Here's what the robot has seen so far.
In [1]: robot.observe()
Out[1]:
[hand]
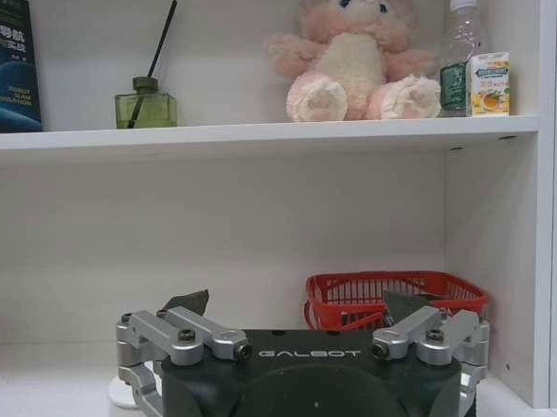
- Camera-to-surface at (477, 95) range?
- 0.447m
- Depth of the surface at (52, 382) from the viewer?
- 0.533m
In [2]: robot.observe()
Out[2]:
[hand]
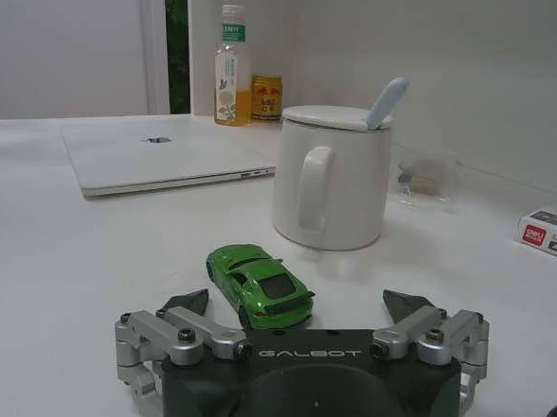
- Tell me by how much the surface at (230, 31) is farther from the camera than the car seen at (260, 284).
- 0.448m
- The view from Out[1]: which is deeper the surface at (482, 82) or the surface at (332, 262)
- The surface at (332, 262)
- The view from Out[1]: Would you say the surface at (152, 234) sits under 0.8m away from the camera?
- Yes
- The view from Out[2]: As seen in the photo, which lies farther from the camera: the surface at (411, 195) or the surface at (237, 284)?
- The surface at (411, 195)
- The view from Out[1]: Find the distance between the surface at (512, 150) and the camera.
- 0.461m
